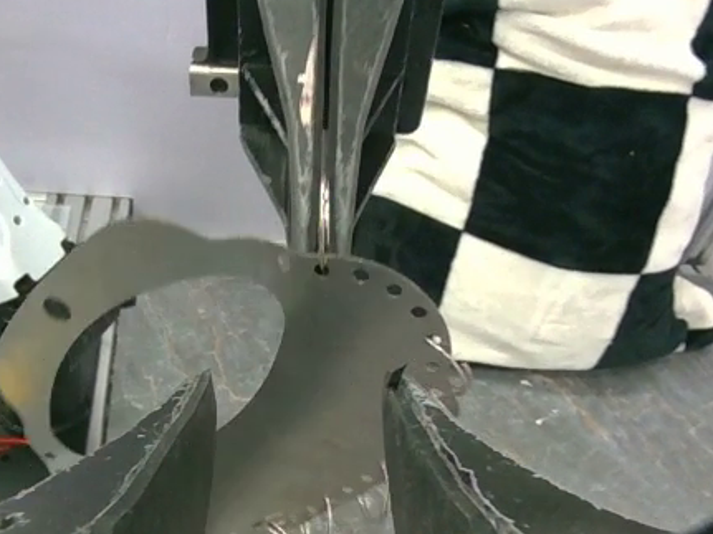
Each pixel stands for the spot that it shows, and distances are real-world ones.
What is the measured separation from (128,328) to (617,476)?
1.475 ft

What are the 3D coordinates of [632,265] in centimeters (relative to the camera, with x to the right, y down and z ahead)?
(23.2, 0.0, 62.1)

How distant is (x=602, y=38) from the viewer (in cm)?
53.4

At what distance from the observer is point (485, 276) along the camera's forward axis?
62.4cm

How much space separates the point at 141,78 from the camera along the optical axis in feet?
2.35

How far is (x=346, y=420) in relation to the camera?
186 mm

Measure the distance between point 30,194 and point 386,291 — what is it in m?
0.70

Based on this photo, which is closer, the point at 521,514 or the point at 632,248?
the point at 521,514

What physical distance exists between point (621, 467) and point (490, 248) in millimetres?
223

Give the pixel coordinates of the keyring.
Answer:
(311, 381)

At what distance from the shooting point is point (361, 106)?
185mm

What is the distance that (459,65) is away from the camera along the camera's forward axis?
0.57 metres

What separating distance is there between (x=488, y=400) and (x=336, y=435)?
1.620ft

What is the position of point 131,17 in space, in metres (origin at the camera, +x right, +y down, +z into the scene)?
(-0.215, -0.237, 0.679)

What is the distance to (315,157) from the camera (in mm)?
182

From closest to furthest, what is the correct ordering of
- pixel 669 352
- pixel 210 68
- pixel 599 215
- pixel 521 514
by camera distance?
pixel 521 514
pixel 210 68
pixel 599 215
pixel 669 352

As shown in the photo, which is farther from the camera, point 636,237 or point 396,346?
point 636,237

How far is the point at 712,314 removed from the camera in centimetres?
76.7
